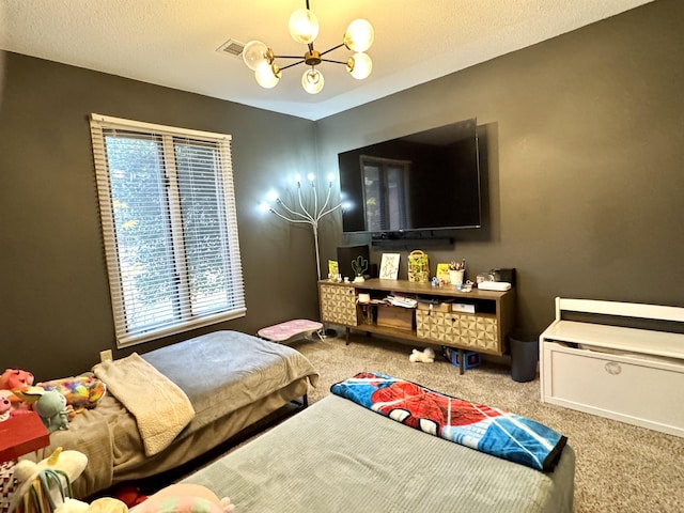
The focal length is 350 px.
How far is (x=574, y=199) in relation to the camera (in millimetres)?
2611

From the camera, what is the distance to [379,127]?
144 inches

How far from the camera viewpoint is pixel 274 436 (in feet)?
4.83

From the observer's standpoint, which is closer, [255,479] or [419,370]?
[255,479]

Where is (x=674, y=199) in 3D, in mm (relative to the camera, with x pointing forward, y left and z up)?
(2246, -2116, 363)

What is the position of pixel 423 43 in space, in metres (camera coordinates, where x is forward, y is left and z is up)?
(2.53, -0.58, 1.52)

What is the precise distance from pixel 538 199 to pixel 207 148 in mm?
2912

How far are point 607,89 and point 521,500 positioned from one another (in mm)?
2651

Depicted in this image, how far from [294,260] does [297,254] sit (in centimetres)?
8

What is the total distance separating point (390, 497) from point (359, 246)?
2.83 meters

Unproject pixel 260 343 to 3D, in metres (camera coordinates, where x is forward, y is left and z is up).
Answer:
(2.57, 0.60, -0.63)

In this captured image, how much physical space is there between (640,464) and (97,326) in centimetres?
351

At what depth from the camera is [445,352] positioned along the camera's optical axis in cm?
320

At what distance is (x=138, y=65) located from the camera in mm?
2627

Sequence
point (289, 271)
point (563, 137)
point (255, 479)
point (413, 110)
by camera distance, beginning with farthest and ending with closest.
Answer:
point (289, 271)
point (413, 110)
point (563, 137)
point (255, 479)

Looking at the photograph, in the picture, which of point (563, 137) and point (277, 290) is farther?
point (277, 290)

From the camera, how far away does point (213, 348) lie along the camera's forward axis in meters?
2.51

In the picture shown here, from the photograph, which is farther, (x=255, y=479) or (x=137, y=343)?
(x=137, y=343)

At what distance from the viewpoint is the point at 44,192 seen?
2.46 metres

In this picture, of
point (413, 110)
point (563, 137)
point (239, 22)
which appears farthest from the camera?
point (413, 110)

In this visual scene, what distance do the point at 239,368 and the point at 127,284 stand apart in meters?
1.35

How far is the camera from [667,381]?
1.96 metres

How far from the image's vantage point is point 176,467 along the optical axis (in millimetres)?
1926
